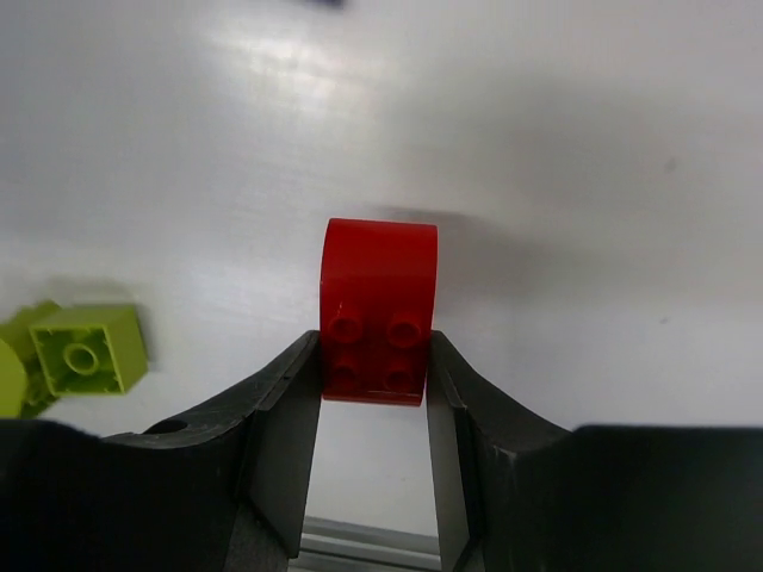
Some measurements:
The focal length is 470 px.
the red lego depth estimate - 12.8 cm
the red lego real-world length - 5.4 cm
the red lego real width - 3.1 cm
